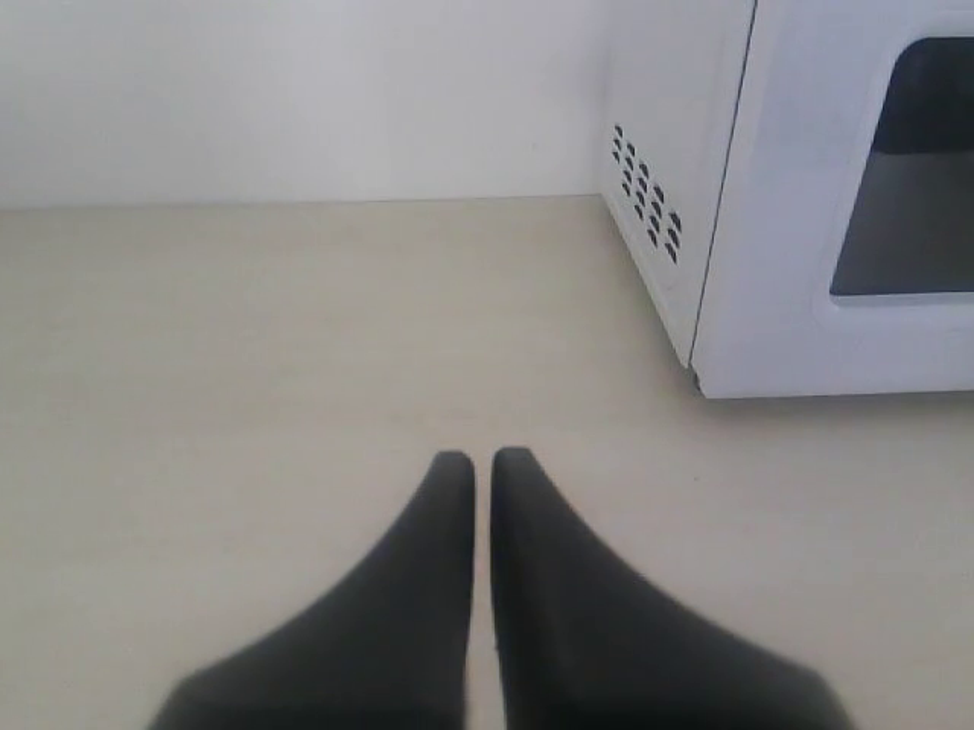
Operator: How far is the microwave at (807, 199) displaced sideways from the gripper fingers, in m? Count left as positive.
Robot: -0.144
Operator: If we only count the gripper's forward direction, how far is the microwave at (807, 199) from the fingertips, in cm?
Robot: 24.0
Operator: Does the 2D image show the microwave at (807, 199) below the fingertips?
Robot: no
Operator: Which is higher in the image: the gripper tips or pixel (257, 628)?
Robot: the gripper tips
